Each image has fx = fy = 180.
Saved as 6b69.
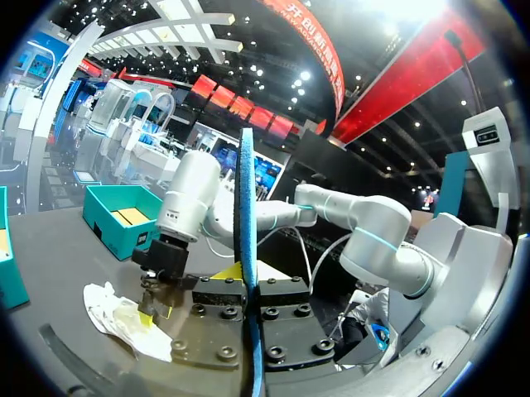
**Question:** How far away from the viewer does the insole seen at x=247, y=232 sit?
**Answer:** 0.09 m

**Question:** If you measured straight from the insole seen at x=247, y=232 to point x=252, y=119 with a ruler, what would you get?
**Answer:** 6.82 m

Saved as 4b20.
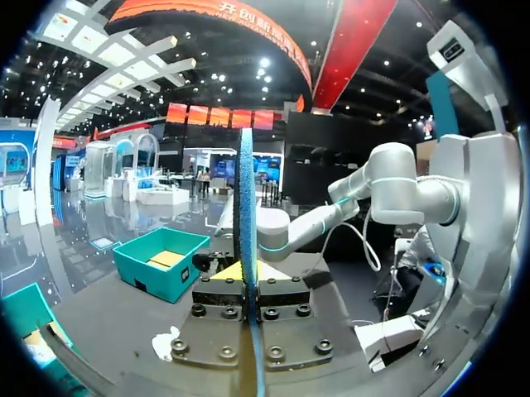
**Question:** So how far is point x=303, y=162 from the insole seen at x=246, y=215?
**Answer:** 2.50 m

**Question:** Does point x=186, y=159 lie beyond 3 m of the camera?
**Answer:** yes

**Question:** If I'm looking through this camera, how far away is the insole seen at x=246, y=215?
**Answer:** 0.09 m

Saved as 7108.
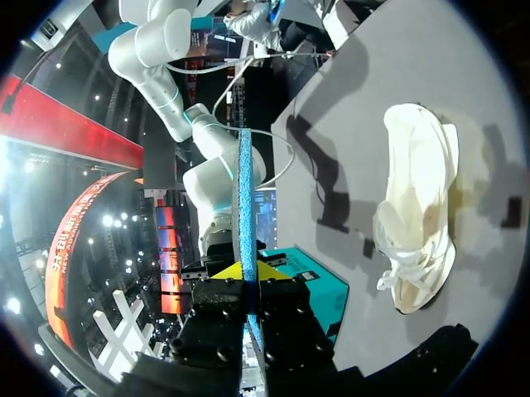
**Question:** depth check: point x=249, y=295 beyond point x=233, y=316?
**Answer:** yes

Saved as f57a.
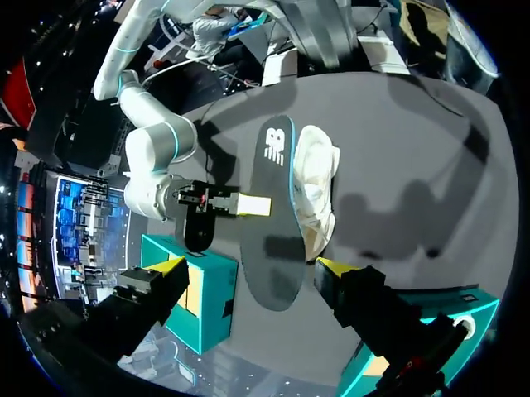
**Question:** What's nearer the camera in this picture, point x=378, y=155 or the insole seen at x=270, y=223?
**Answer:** the insole seen at x=270, y=223

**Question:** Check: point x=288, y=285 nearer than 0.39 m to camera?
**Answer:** yes

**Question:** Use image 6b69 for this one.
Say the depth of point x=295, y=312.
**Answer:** 0.07 m

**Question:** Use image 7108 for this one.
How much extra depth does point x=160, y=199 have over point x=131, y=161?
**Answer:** 1.46 m

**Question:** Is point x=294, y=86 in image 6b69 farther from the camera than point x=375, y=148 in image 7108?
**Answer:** yes

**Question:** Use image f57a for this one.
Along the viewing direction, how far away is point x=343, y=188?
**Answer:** 0.38 m

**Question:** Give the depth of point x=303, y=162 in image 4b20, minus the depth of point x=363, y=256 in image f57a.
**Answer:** 2.12 m

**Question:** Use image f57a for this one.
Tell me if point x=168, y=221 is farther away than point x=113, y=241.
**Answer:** no

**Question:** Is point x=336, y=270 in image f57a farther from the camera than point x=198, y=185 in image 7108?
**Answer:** no

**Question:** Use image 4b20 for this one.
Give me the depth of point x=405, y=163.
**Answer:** 0.27 m

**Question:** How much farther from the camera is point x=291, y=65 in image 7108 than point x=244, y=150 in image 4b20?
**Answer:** 1.82 m

